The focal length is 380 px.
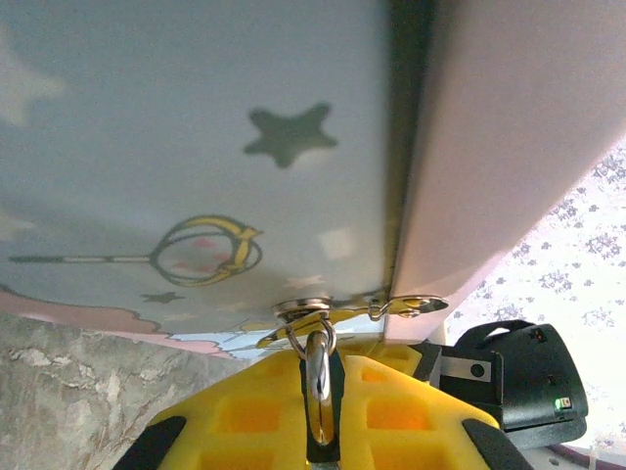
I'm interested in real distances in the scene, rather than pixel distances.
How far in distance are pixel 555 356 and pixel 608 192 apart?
0.51 meters

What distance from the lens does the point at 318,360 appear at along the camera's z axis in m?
0.08

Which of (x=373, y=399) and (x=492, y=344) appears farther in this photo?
(x=492, y=344)

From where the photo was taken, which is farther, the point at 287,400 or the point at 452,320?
the point at 452,320

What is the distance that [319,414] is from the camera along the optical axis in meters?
0.08

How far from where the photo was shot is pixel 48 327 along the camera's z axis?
0.10 metres

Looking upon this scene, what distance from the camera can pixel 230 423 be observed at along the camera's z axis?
0.234 feet

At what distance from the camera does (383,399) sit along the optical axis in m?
0.07

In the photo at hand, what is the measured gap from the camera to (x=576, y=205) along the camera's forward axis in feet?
1.88

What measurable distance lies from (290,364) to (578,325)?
26.33 inches

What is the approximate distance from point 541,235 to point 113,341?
2.032ft

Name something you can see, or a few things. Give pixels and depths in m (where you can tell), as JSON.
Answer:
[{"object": "small split ring", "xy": [311, 339]}, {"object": "silver key", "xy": [319, 377], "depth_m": 0.078}]

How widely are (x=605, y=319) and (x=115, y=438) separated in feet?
2.29

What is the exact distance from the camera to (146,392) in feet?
0.46

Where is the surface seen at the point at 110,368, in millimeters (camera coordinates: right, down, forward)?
(-64, 43, 122)

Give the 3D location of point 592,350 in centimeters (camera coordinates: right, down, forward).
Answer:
(44.0, 18.0, 59.3)

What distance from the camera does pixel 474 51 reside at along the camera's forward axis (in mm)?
33

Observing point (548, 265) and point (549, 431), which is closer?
point (549, 431)
